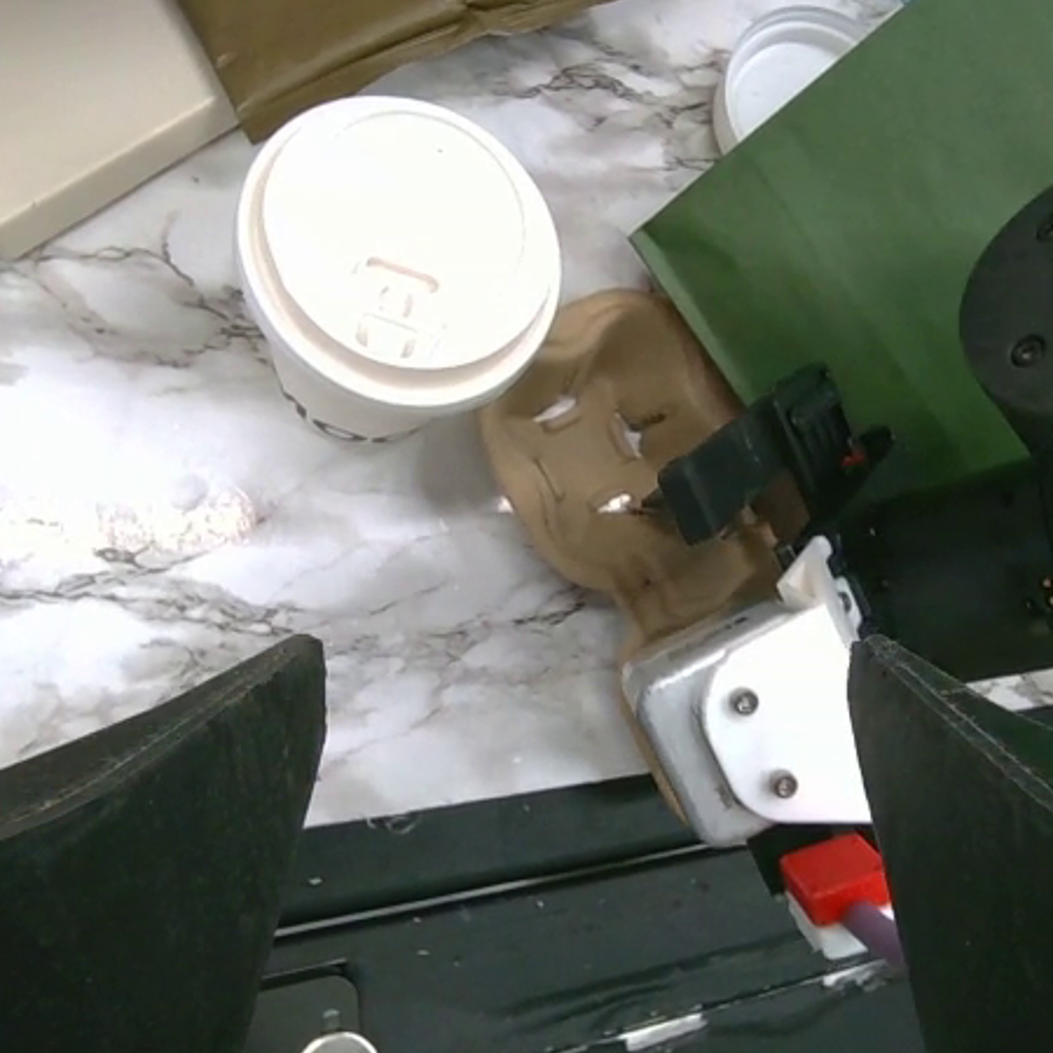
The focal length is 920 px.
A gripper closing on the white lid at (398, 249) needs an opening of about 8.3 cm.
The green bag at (831, 242) lies at a distance from the white lid at (398, 249) of about 14.4 cm.
In the depth comparison of the white lid at (398, 249) and the green bag, the closer one is the white lid.
